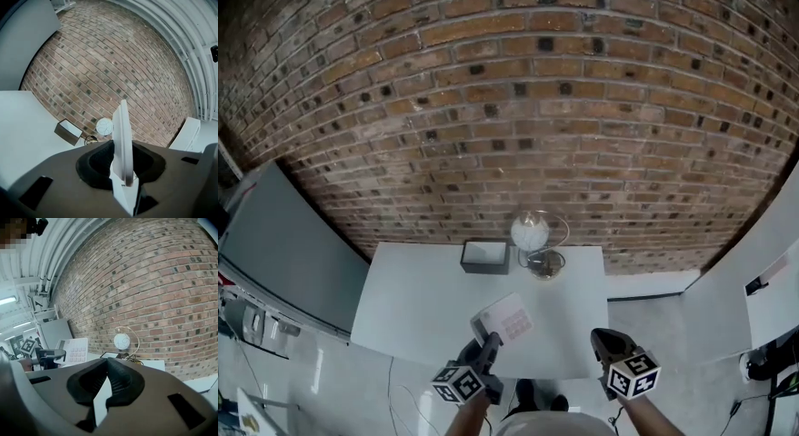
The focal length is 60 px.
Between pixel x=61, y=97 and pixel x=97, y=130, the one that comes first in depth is pixel x=97, y=130.
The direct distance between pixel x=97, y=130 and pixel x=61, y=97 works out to 43.7 cm.
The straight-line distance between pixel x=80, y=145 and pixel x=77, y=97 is 41.7 cm.
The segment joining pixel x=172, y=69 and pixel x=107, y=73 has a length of 91.3 cm.
